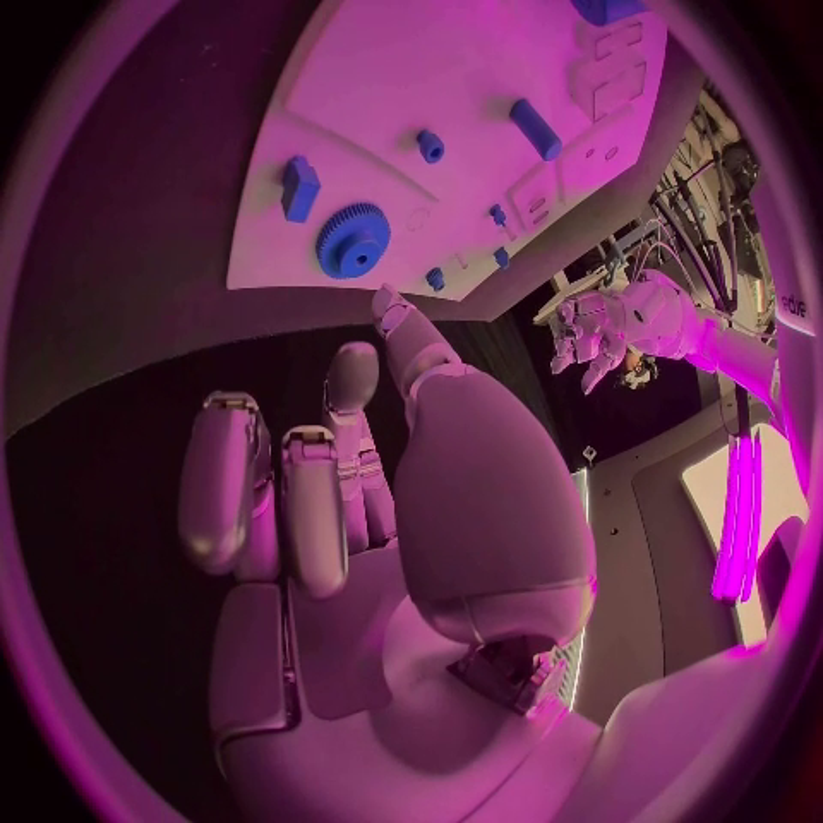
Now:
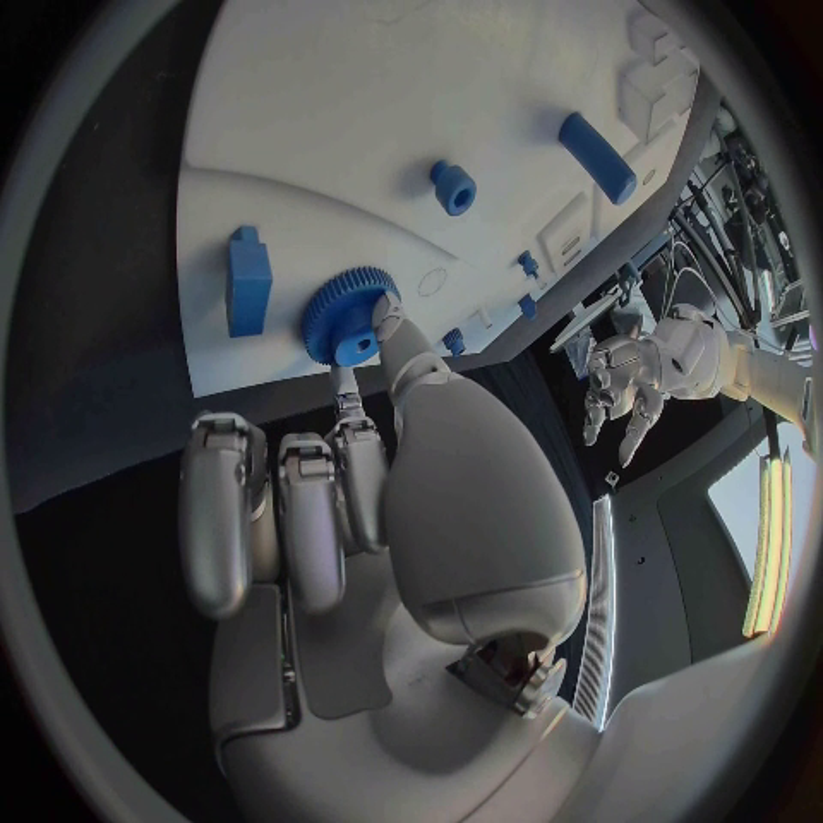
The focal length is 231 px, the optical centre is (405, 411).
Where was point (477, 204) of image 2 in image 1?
[449, 158]
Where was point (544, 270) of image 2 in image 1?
[514, 224]
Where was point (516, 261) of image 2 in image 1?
[488, 212]
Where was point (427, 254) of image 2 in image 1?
[414, 195]
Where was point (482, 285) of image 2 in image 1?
[459, 229]
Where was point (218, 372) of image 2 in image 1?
[250, 267]
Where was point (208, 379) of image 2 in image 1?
[241, 272]
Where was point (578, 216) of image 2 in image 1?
[541, 180]
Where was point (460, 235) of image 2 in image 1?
[437, 181]
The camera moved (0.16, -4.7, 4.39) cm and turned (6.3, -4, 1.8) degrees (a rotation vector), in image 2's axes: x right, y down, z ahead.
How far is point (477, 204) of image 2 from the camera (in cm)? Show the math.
In image 1: (449, 158)
Lens distortion: too large to triangulate
Estimated depth ≈ 8.9 cm
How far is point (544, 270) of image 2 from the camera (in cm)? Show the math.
In image 1: (514, 224)
Lens distortion: too large to triangulate
Estimated depth ≈ 21.8 cm
